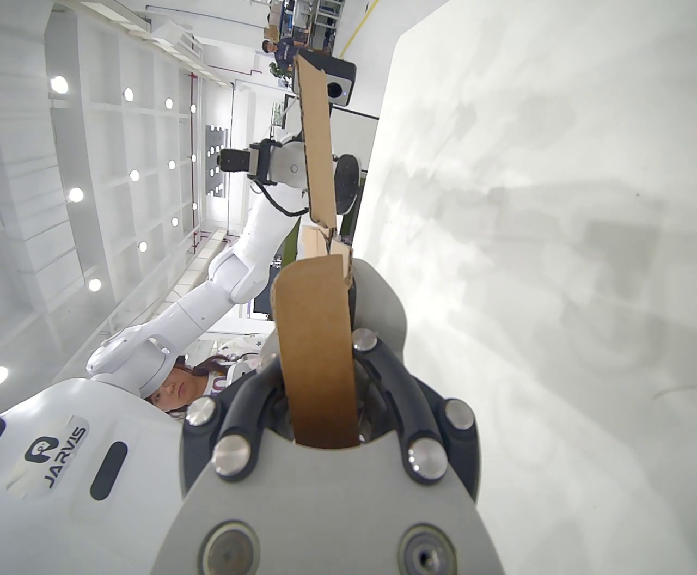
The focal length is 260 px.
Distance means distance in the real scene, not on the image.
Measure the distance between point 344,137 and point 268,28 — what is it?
388.9cm

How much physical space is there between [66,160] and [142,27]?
2249mm

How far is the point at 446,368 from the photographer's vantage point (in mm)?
315

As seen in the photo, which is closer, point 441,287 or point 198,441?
point 198,441

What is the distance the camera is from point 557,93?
0.193 m

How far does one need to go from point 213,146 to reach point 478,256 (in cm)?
686.6

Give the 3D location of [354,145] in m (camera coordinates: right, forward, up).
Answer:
(0.062, 1.418, 0.699)

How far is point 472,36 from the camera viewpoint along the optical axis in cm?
29.4

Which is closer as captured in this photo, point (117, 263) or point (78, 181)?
point (78, 181)

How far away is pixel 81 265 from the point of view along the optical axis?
3.952m

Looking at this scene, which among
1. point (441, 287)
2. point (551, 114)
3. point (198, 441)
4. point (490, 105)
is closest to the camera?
point (198, 441)

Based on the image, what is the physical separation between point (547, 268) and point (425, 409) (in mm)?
196

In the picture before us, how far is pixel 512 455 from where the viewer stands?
21.2 cm

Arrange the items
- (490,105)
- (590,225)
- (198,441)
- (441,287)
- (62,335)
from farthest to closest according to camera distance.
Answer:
(62,335) → (441,287) → (490,105) → (590,225) → (198,441)

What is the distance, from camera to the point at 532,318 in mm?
208

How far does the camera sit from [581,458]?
0.516 ft

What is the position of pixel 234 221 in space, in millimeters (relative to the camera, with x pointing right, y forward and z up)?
(-2618, 6168, 1220)

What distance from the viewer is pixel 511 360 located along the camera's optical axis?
0.225m

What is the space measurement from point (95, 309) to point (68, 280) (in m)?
0.595

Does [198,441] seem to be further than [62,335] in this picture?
No

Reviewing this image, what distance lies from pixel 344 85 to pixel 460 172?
0.548 feet

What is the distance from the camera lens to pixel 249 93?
5.239 meters

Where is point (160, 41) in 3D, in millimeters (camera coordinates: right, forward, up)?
(-2890, 3734, 3631)
